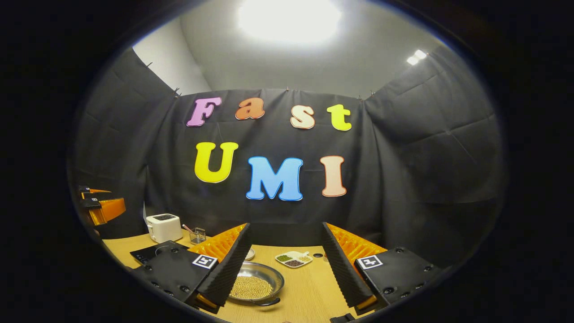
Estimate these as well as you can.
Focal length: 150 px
1. Please tell me the depth of the point at column 387, row 119 as seen from the camera.
a: 80.3 cm
b: 155.3 cm
c: 41.6 cm
d: 21.5 cm
a
2. Based on this photo, what's the distance between the point at column 387, row 119 and the point at column 220, row 99?
a: 642.7 cm
b: 295.1 cm
c: 135.5 cm
c
3. Looking at this photo, what's the depth of the point at column 220, row 99?
a: 105.6 cm
b: 555.2 cm
c: 183.6 cm
d: 319.3 cm
a
4. Tell me which of the point at column 352, row 214 and the point at column 368, row 128 is more distant from the lens.
a: the point at column 352, row 214
b: the point at column 368, row 128
b
5. I'm trying to tell which is farther from the camera, the point at column 177, row 198 or the point at column 208, row 111.
a: the point at column 208, row 111
b: the point at column 177, row 198
a
